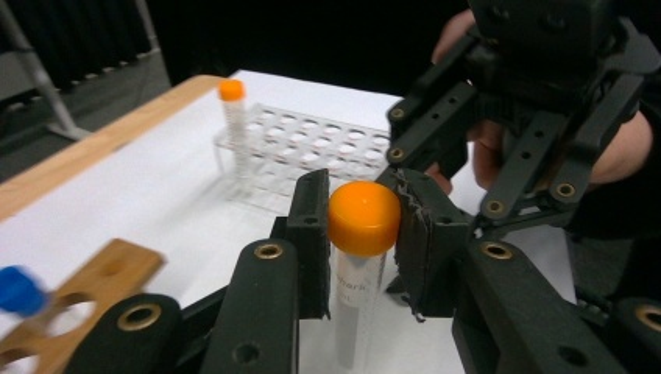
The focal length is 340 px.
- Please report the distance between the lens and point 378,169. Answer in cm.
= 27.7
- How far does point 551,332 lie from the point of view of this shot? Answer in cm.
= 4.9
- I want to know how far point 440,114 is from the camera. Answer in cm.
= 15.2
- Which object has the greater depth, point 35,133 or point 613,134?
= point 35,133
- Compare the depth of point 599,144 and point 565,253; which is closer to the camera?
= point 599,144
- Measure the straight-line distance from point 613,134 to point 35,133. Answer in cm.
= 211.3
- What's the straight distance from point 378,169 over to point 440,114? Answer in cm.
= 12.7
